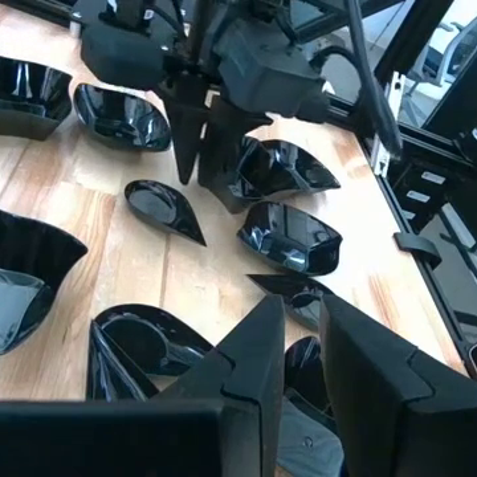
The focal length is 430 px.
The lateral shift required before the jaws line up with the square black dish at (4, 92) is 24.6 cm to the left.
